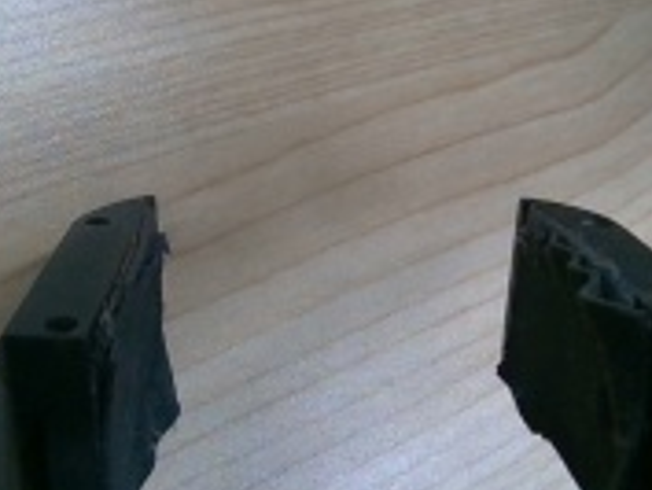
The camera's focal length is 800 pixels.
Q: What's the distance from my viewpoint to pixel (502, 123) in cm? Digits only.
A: 15
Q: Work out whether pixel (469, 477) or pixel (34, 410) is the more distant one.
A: pixel (469, 477)
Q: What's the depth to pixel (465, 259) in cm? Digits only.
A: 15
